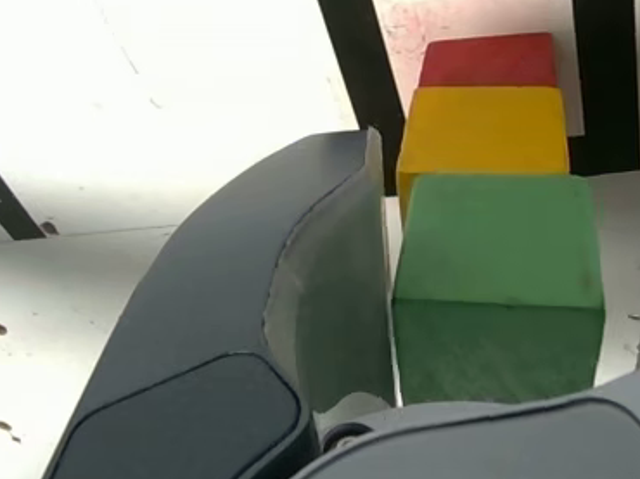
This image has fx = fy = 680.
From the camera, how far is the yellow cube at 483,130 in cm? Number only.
16.6
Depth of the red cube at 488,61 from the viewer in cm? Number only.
19.8
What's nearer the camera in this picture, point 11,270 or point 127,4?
point 127,4
